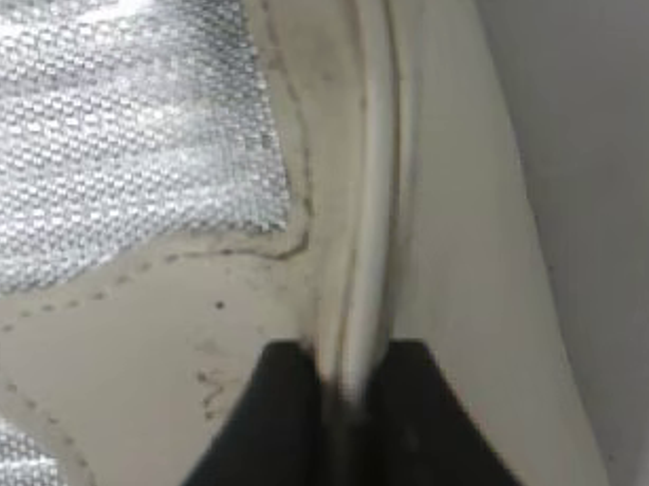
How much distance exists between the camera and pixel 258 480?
88 millimetres

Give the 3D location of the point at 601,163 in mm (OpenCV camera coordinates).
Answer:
(64, -18, 239)

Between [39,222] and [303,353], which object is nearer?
[303,353]

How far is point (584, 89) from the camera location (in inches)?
9.34

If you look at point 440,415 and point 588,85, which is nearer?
point 440,415

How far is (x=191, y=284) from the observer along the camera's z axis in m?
0.196

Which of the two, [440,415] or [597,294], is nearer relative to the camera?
[440,415]

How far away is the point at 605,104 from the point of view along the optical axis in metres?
0.237

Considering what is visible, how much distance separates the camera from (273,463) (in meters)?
0.091

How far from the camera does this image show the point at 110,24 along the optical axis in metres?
0.192

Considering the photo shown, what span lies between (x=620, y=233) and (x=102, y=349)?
12.0 centimetres

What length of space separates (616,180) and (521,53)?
0.037 metres

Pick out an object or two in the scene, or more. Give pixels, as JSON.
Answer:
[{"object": "bag", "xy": [358, 250]}]

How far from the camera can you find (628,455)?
0.250 metres

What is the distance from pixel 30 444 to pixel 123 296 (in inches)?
1.47

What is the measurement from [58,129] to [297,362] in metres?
0.105

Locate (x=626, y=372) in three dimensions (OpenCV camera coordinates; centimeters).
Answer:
(7.2, 3.1, 24.7)

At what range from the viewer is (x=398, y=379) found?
0.106m
